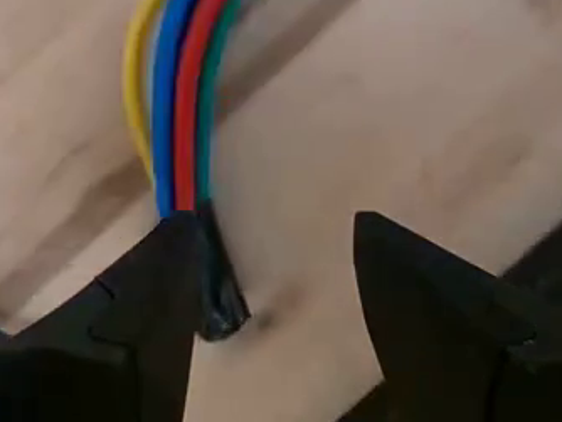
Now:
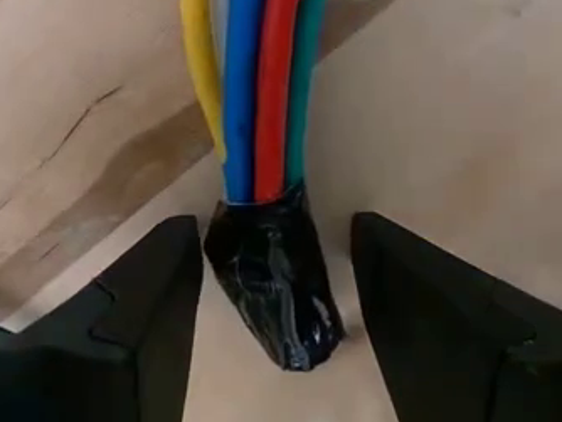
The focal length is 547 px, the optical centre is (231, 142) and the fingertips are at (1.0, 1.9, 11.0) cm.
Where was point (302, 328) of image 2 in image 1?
[214, 304]
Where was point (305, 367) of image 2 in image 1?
[219, 336]
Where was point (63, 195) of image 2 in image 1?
[46, 227]
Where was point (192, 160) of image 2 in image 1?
[139, 194]
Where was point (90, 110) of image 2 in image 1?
[64, 160]
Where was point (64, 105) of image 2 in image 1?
[46, 159]
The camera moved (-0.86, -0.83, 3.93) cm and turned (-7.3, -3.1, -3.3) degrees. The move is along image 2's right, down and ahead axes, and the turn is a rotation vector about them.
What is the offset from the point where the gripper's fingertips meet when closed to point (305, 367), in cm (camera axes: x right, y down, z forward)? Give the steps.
Same point in image 1: (219, 336)
Lens distortion: small
Corrected for the turn = (219, 336) rotated by (7.3, 3.1, 3.3) degrees = (240, 260)
Shift in y = 260 - 367 = -107 px
Pixels from centre = 260 - 142 = 118 px
Depth = (focal length * move down - pixels from centre * move ahead) / shift = (547 * (-0.83) - 118 * 3.93) / (-107) = (-454.01 - 463.74) / (-107) = -917.75 / (-107) = 8.6 cm
Right of the camera = (x - centre x) * depth / focal length = (305 - 231) * 8.6 / 547 = 1.2 cm
Down from the camera = (y - centre y) * depth / focal length = (367 - 142) * 8.6 / 547 = 3.5 cm
From the fingertips = (right, down, depth) - fingertips = (1.2, 3.5, 8.6) - (1.0, 1.9, 11.0) = (0.2, 1.6, -2.4) cm
Would closing now pinch that exact spot? maybe
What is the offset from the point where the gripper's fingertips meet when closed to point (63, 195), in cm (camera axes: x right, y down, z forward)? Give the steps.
Same point in image 1: (46, 227)
Lens distortion: small
Corrected for the turn = (46, 227) rotated by (7.3, 3.1, 3.3) degrees = (78, 146)
Shift in y = 146 - 195 = -49 px
Pixels from centre = 146 - 142 = 4 px
Depth = (focal length * move down - pixels from centre * move ahead) / shift = (547 * (-0.83) - 4 * 3.93) / (-49) = (-454.01 - 15.72) / (-49) = -469.73 / (-49) = 9.6 cm
Right of the camera = (x - centre x) * depth / focal length = (63 - 231) * 9.6 / 547 = -2.9 cm
Down from the camera = (y - centre y) * depth / focal length = (195 - 142) * 9.6 / 547 = 0.9 cm
From the fingertips = (right, down, depth) - fingertips = (-2.9, 0.9, 9.6) - (1.0, 1.9, 11.0) = (-3.9, -1.0, -1.4) cm
Would closing now pinch that exact spot? maybe
